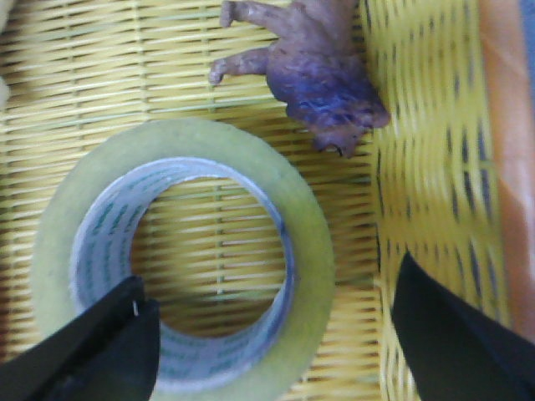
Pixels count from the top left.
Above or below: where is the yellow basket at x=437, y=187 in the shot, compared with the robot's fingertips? Above.
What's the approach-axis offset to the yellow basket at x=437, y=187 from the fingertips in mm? Approximately 53 mm.
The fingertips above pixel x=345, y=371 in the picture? Yes.
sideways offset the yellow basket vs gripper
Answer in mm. Right 63 mm.
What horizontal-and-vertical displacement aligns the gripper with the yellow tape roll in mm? Left 69 mm, up 6 mm.
